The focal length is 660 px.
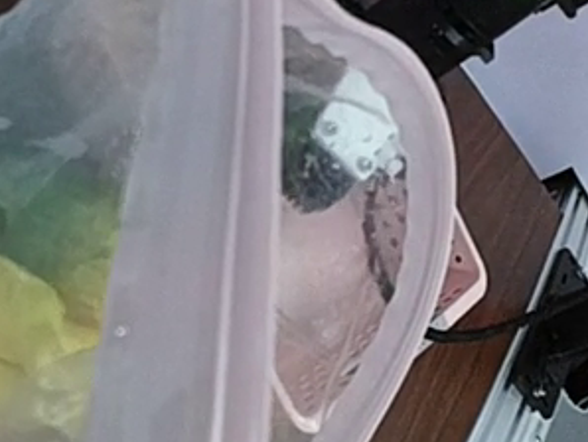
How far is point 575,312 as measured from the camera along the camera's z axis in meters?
0.610

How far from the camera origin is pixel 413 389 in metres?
0.504

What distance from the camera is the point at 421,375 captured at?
512mm

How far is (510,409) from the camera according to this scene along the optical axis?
1.868 ft

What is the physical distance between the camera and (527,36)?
0.704m

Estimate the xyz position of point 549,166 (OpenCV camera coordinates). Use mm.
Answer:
(320, -63, 790)

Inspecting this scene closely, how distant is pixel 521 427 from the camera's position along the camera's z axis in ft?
1.876

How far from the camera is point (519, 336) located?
61.2 centimetres

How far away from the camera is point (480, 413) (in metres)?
0.543

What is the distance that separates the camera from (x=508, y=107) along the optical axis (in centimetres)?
76.8

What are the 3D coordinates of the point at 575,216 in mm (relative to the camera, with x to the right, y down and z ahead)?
(342, -1, 761)
